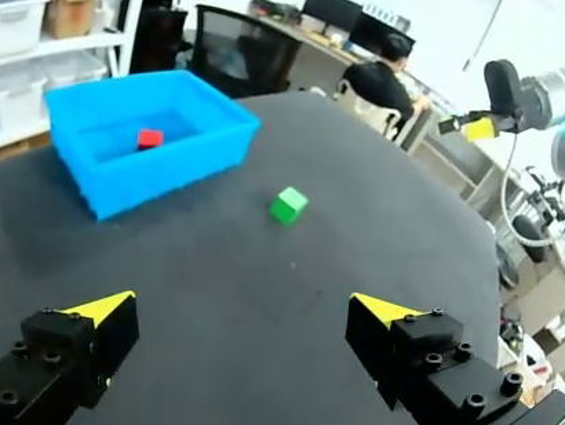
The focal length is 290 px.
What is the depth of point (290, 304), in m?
0.266
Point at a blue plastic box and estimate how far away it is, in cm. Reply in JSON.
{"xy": [97, 117], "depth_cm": 35.3}
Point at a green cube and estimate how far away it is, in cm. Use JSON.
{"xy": [287, 207], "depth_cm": 34.0}
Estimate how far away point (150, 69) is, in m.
1.606
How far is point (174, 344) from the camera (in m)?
0.201
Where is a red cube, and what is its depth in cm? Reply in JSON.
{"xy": [149, 138], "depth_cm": 33.3}
